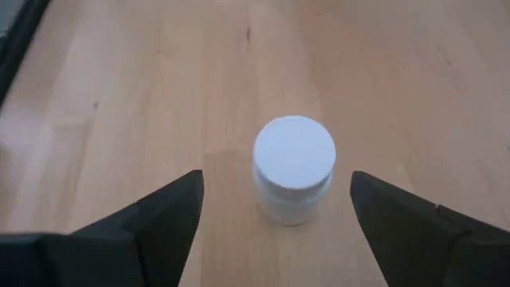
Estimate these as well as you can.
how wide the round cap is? Approx. 35 millimeters.
